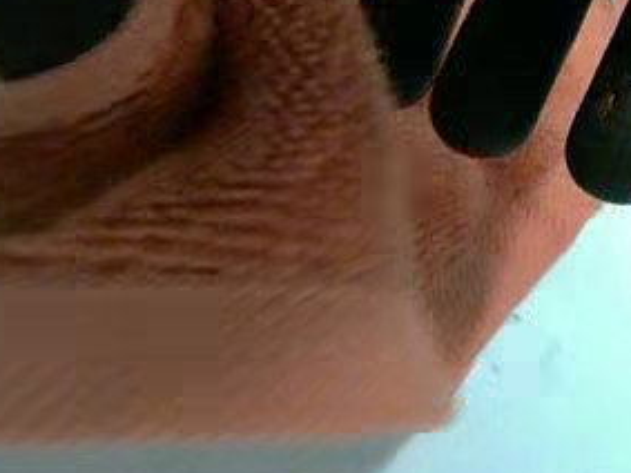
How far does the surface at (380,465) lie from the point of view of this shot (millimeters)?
144 mm, roughly.
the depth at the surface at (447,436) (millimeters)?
That's 152 mm.
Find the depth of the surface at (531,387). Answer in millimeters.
The depth is 168 mm.
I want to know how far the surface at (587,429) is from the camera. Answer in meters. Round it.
About 0.17 m from the camera.
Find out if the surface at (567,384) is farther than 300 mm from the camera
No.
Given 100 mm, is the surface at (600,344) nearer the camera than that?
No.
